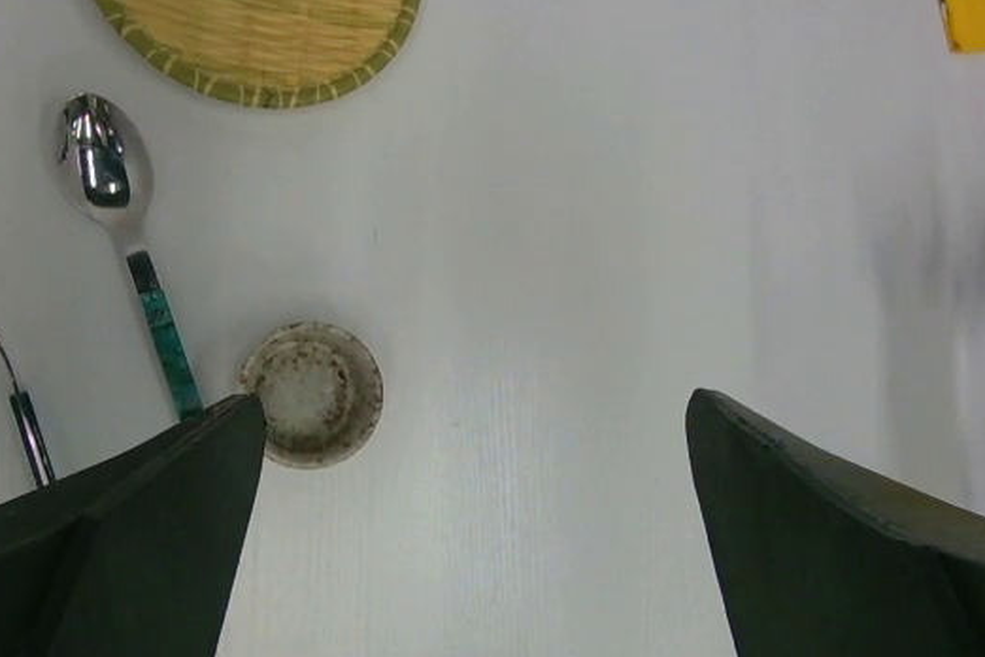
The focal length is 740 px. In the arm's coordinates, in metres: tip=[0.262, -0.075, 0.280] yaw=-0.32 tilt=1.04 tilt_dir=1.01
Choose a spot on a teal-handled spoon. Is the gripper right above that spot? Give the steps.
Teal-handled spoon: at (104, 168)
Going straight down, the gripper lands at: (294, 403)
Gap right in the picture ≈ -0.094 m
Gap up in the picture ≈ 0.109 m
Picture right, in the arm's axes = (cos(yaw), sin(yaw)) = (cos(-0.32), sin(-0.32)) = (0.949, -0.315)
Picture up, in the arm's axes = (-sin(yaw), cos(yaw)) = (0.315, 0.949)
Move = gap right * picture right + gap up * picture up = -0.094 * (0.949, -0.315) + 0.109 * (0.315, 0.949) = (-0.055, 0.133) m
Goal = tip + move = (0.262, -0.075) + (-0.055, 0.133) = (0.207, 0.058) m
Length of the move = sqrt((-0.055)^2 + 0.133^2) = 0.144 m
Lined up (within 0.02 m)? 0.144 >= 0.02, so no
